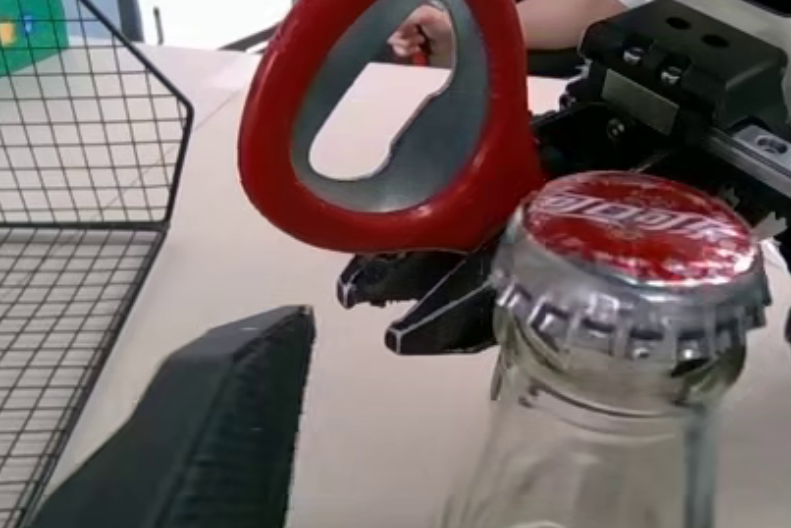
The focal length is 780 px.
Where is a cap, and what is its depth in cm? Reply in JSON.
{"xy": [632, 265], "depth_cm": 10.0}
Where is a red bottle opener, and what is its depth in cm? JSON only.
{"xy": [458, 171], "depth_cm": 13.8}
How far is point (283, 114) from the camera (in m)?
0.110
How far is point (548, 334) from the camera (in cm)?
9.9
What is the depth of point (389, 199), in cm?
13.6
